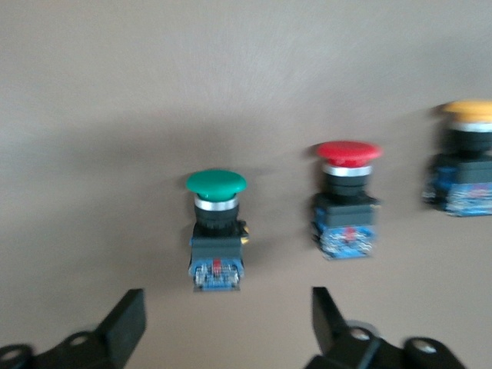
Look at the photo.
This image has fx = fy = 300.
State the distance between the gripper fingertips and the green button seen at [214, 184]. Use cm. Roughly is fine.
6

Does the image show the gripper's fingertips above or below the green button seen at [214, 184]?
below

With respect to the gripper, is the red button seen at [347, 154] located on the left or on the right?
right

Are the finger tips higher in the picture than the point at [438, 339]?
yes

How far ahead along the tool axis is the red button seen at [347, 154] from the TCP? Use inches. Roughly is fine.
1

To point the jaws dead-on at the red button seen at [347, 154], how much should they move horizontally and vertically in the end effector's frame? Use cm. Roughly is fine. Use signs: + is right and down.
[7, -8]

